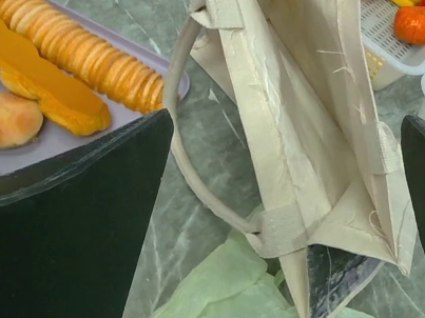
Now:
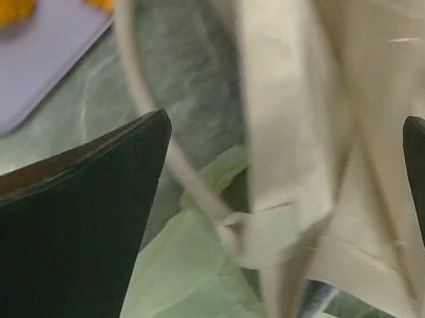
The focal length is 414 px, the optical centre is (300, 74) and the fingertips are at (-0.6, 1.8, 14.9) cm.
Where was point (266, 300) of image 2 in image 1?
[289, 286]
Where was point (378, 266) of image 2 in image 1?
[364, 235]
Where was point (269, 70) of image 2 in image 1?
[255, 105]
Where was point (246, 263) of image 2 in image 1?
[267, 253]
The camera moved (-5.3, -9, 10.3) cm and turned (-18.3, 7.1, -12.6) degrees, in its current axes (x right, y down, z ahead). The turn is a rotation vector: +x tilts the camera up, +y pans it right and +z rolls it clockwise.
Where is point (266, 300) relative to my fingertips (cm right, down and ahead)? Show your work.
In image 1: (289, 286)
Lens distortion: small
Corrected for the turn = (289, 286) rotated by (18.3, -7.1, 12.6) degrees = (212, 129)
Shift in y = 129 - 300 = -171 px
Pixels from centre = 129 - 74 = 55 px
Depth = (focal length * move down - pixels from centre * move ahead) / shift = (414 * (-9) - 55 * 10.3) / (-171) = (-3726 - 566.5) / (-171) = -4292.5 / (-171) = 25.1 cm
Right of the camera: about -2.1 cm
Down from the camera: about 13.9 cm
From the fingertips = (right, down, depth) - fingertips = (-2.1, 13.9, 25.1) - (-0.6, 1.8, 14.9) = (-1.5, 12.1, 10.2) cm
If I closed now, would that point be between the fingertips? no
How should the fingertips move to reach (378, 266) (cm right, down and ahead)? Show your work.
In image 1: (364, 235)
Lens distortion: small
Corrected for the turn = (364, 235) rotated by (18.3, -7.1, 12.6) degrees = (290, 99)
Shift in y = 99 - 266 = -167 px
Pixels from centre = 99 - 74 = 25 px
Depth = (focal length * move down - pixels from centre * move ahead) / shift = (414 * (-9) - 25 * 10.3) / (-167) = (-3726 - 257.5) / (-167) = -3983.5 / (-167) = 23.9 cm
Right of the camera = (x - centre x) * depth / focal length = (378 - 300) * 23.9 / 414 = 4.5 cm
Down from the camera = (y - centre y) * depth / focal length = (266 - 74) * 23.9 / 414 = 11.1 cm
From the fingertips = (right, down, depth) - fingertips = (4.5, 11.1, 23.9) - (-0.6, 1.8, 14.9) = (5.1, 9.3, 9.0) cm
If I closed now, would that point be between the fingertips? no
